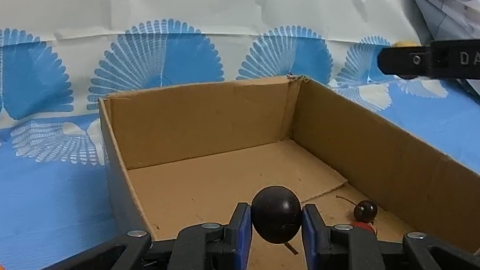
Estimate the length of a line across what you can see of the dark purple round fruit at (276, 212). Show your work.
Actual size ≈ 2.5 cm
Endpoints: (276, 185), (276, 243)
Apparent size = 243 − 185 = 58 px
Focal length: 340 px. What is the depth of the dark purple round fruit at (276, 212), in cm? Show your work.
Depth = focal length × actual size / apparent size = 340 × 2.5 / 58 = 14.7 cm
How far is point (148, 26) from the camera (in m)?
0.546
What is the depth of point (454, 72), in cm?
14.4
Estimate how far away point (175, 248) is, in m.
0.089
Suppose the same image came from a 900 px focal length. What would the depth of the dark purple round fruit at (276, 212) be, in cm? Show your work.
Depth = focal length × actual size / apparent size = 900 × 2.5 / 58 = 38.8 cm
